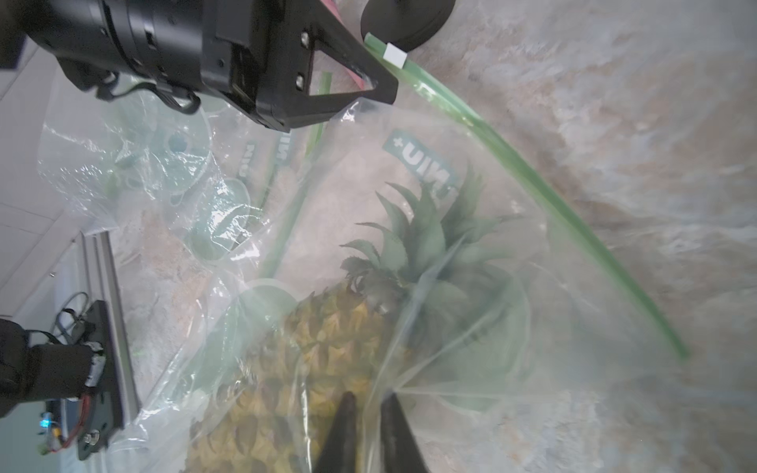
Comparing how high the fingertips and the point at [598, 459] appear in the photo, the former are higher.
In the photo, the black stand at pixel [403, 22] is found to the right of the gripper.
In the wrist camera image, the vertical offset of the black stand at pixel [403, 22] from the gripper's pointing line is 17.2 centimetres up.
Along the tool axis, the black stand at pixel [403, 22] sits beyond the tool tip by 32.4 centimetres.
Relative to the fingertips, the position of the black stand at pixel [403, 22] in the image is higher.
